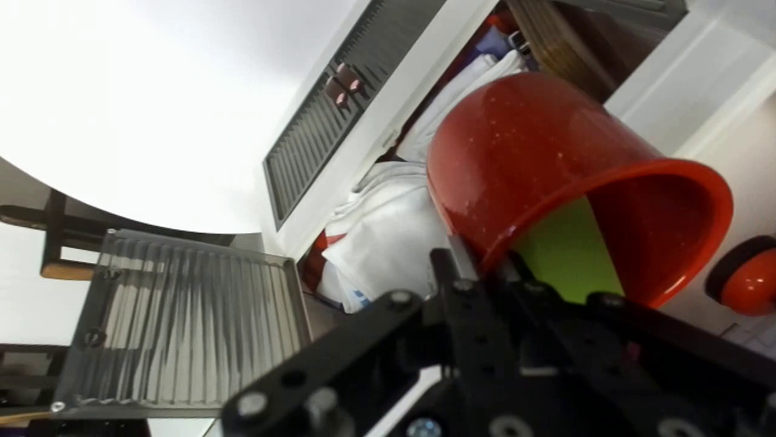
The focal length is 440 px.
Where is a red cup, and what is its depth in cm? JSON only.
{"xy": [531, 149], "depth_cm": 15.0}
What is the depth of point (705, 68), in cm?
24.5
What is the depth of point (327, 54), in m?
0.759
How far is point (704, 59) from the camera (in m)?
0.247
